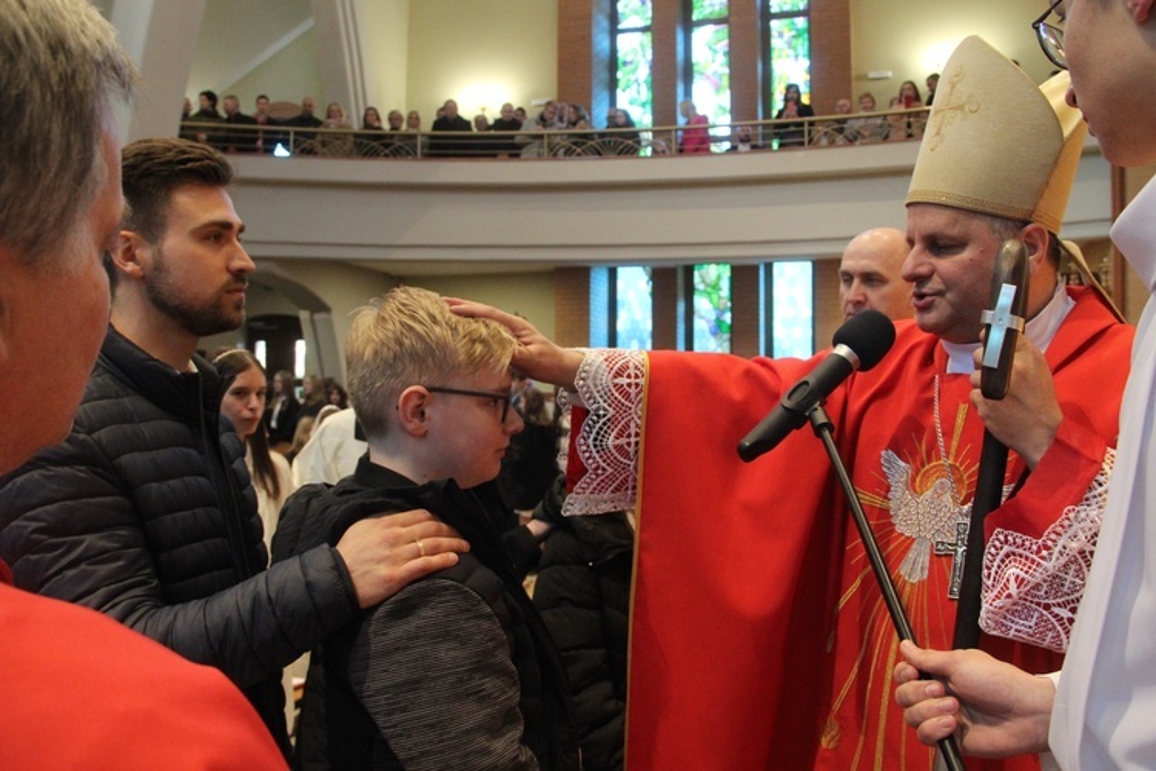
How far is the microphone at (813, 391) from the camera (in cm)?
136.8
